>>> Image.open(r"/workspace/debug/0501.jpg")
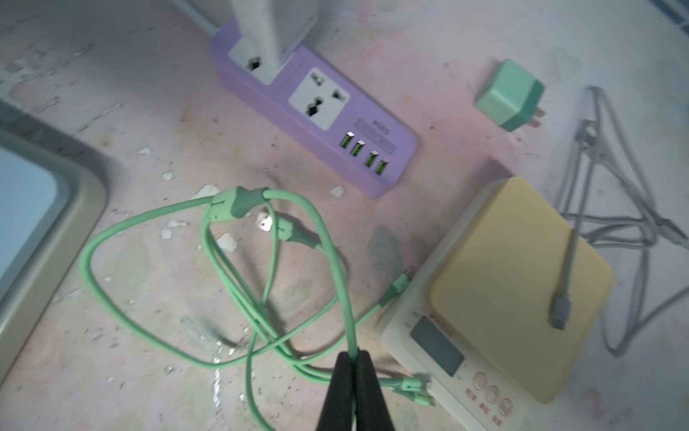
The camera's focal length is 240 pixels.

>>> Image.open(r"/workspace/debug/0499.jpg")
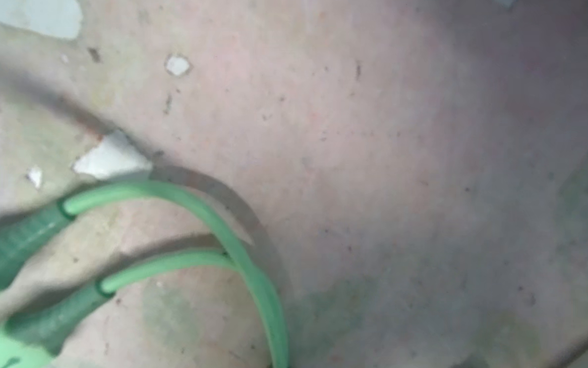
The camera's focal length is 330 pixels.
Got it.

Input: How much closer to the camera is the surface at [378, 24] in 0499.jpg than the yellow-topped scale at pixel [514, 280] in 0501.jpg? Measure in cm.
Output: 11.7
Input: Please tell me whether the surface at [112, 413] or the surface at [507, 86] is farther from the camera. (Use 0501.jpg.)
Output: surface at [507, 86]
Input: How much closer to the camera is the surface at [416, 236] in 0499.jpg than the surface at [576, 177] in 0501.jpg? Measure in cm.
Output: 17.1
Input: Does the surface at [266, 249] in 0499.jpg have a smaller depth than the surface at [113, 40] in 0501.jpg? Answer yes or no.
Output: yes
